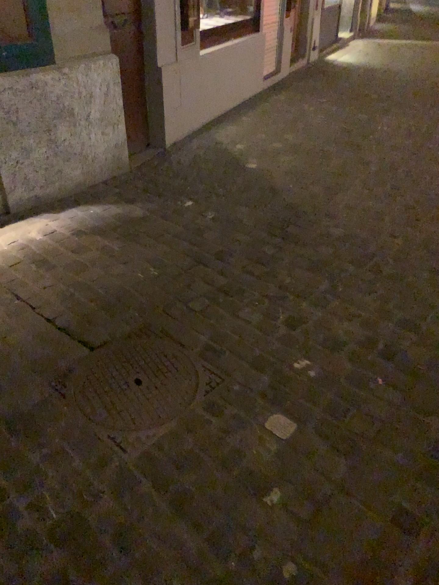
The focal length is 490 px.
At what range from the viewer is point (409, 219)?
3.14m

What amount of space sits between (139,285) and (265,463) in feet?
3.75

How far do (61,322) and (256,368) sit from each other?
0.87 m

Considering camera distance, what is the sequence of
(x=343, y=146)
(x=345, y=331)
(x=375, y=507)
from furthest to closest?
1. (x=343, y=146)
2. (x=345, y=331)
3. (x=375, y=507)

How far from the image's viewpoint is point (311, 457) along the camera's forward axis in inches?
62.3

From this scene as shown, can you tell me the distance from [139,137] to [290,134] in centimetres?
164

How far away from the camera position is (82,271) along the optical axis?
2.46m

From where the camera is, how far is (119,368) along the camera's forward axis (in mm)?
1905

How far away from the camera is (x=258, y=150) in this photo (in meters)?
4.21

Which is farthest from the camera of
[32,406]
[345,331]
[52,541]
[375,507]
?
[345,331]

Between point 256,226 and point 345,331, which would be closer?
point 345,331

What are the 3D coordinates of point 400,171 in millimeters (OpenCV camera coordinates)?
(1468, -928, 3922)

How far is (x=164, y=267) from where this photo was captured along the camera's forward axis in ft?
8.33

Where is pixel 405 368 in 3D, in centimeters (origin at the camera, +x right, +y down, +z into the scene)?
(75, 33, 196)

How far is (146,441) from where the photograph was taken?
5.29 feet

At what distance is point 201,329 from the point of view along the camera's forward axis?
6.97 ft

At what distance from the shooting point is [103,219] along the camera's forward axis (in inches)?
117

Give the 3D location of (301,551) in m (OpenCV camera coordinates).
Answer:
(0.23, 0.72, 1.32)

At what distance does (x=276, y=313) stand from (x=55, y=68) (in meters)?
1.99

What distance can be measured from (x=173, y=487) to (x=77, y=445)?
35 centimetres

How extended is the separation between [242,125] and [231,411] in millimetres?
3708

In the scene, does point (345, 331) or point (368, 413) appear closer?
point (368, 413)

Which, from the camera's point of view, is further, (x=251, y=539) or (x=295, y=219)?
(x=295, y=219)
